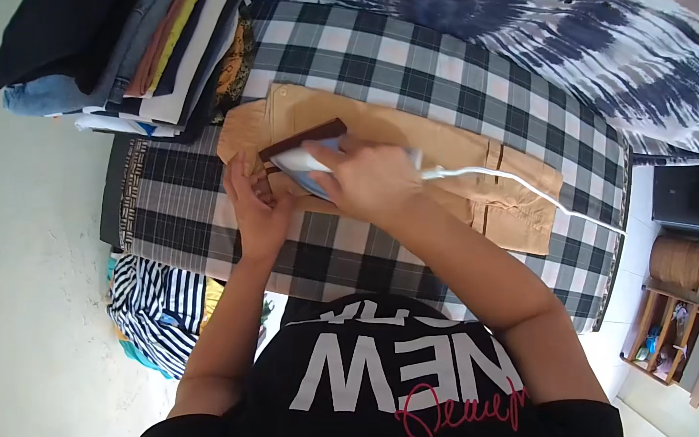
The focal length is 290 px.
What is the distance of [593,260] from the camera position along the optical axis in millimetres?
491

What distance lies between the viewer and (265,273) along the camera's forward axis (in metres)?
0.359

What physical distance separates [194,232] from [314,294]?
22.3 cm

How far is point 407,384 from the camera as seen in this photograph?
0.228 metres

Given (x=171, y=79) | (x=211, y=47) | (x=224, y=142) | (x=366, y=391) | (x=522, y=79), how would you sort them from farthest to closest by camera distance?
(x=522, y=79) > (x=224, y=142) > (x=211, y=47) > (x=171, y=79) > (x=366, y=391)

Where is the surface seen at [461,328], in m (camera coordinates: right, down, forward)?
(0.122, 0.118, 0.287)

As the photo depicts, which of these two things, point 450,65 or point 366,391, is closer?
point 366,391

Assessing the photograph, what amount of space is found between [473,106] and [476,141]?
0.072 m

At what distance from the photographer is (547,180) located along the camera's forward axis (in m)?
0.448

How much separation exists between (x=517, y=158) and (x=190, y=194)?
55.3cm

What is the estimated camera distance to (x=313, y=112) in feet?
1.392

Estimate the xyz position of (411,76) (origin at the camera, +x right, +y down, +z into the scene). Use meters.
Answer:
(0.101, -0.239, 0.443)

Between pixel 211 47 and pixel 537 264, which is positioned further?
pixel 537 264

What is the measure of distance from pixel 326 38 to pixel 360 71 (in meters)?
0.088

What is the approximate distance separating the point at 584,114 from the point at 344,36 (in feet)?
1.774

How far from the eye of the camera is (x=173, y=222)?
42.9 centimetres

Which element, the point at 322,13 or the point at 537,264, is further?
the point at 537,264

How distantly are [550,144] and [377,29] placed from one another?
0.391m

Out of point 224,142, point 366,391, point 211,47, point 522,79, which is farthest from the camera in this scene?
point 522,79

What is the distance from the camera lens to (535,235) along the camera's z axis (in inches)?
18.13

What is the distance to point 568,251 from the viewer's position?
0.483 metres

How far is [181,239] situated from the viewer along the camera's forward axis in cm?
42.9

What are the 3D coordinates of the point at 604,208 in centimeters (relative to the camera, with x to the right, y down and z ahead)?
(57.7, -3.7, 47.9)
